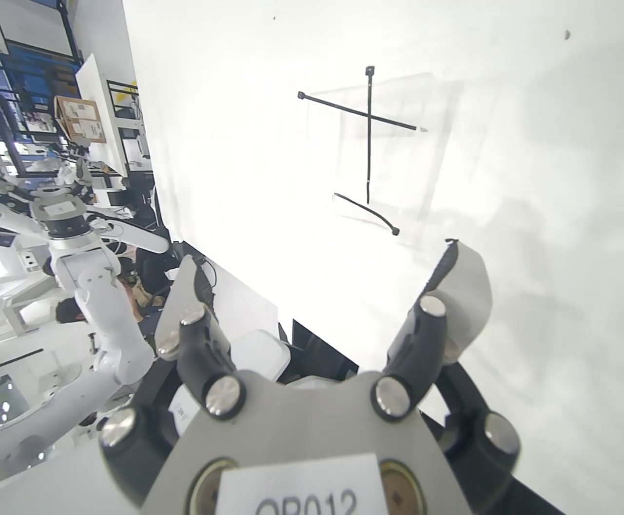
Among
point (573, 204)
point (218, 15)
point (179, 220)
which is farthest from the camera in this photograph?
point (179, 220)

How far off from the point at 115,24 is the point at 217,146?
3.333 m

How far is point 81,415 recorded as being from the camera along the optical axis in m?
0.497

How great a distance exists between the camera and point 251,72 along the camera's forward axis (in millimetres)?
267

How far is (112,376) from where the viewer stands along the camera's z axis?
57.3 cm

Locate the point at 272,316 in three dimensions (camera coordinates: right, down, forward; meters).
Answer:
(-0.341, 0.560, 1.781)

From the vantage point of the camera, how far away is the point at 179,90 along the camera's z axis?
404 millimetres

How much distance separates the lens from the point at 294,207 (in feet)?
0.890

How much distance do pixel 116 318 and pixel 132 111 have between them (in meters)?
3.020

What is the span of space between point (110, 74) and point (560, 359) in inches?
173.84

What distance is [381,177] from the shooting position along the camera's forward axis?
190 mm

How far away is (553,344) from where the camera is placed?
0.463 ft

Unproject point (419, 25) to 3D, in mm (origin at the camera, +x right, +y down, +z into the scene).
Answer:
(71, -151, 149)

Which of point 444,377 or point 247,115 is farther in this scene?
point 247,115

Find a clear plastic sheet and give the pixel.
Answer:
(429, 145)

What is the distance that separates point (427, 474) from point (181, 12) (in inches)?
22.29

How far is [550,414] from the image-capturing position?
14.9 centimetres

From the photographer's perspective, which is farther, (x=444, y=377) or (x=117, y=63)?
(x=117, y=63)
